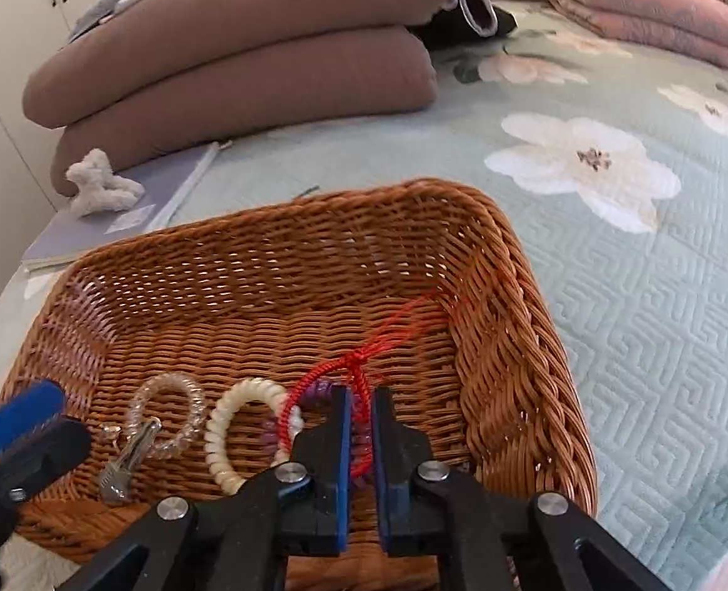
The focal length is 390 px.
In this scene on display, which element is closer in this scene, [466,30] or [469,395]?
[469,395]

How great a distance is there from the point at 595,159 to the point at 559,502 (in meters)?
0.336

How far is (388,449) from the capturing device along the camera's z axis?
0.288ft

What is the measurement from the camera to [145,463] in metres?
0.164

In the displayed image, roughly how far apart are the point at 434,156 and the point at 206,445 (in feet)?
0.975

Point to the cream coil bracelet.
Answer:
(221,425)

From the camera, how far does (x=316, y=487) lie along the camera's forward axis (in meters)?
0.075

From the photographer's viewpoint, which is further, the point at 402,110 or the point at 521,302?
the point at 402,110

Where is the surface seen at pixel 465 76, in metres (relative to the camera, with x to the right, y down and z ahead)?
(0.148, -0.319, 0.480)

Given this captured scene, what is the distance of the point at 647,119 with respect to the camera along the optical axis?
34.7 centimetres

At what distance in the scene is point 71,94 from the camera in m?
0.364

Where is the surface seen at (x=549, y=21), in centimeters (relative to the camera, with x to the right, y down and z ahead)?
(52.2, -77.1, 77.9)

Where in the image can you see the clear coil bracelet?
(173,414)

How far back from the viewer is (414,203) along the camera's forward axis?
19.5cm

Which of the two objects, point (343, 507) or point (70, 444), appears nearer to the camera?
point (343, 507)

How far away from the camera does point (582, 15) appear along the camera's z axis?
0.712 m

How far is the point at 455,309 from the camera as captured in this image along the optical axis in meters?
0.193

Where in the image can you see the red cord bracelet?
(354, 377)

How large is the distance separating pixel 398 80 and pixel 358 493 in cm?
39.9

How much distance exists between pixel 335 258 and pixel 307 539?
6.39 inches
